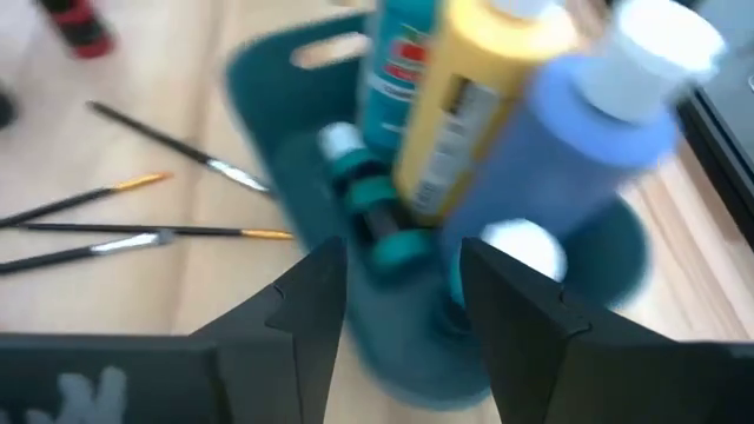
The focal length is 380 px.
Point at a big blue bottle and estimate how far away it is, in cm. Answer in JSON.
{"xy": [590, 133], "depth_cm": 11.2}
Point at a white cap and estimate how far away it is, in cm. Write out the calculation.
Position in the image: (661, 48)
Edge pixels: (606, 36), (685, 84)
Apparent size = √((685 - 606)² + (84 - 36)²) = 92 px
True size ≈ 2.4 cm
Distance from the camera = focal length × true size / apparent size = 380 × 2.4 / 92 = 9.9 cm
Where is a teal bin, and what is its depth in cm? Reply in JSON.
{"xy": [289, 99], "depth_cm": 24.4}
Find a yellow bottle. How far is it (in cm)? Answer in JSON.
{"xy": [501, 35], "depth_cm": 13.4}
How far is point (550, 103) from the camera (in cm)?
11.9
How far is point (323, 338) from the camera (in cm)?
7.8
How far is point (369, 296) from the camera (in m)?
0.226
